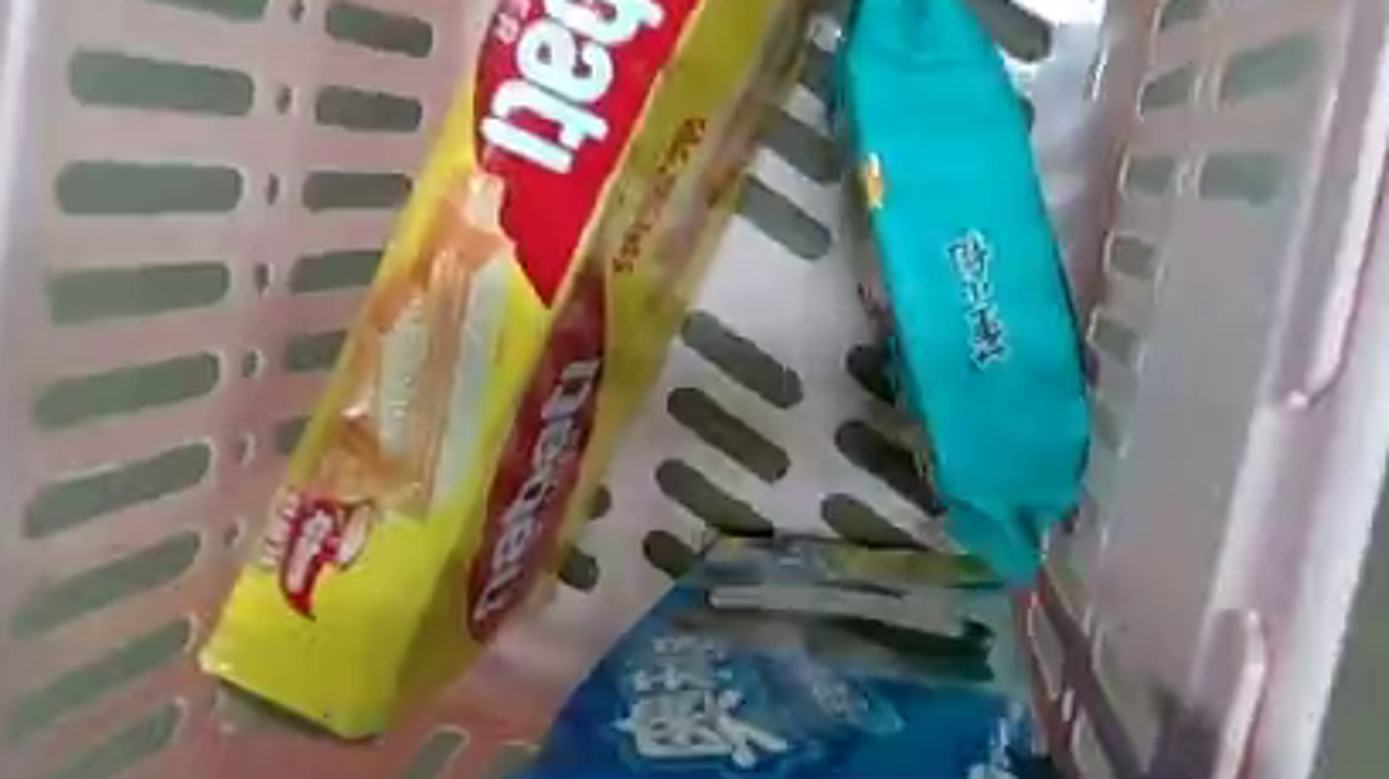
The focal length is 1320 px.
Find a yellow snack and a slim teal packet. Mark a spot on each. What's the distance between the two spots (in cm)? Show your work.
Yellow snack: at (570, 202), depth: about 22.1 cm
Slim teal packet: at (931, 117), depth: about 26.3 cm
Gap across the image: about 6.6 cm
Depth gap = 26.3 - 22.1 = 4.2 cm
Distance = sqrt(gap across the image^2 + depth gap^2) = sqrt(6.6^2 + 4.2^2) = 7.8 cm
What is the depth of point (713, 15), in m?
0.226
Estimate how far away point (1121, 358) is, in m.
0.257
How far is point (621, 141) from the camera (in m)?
0.221
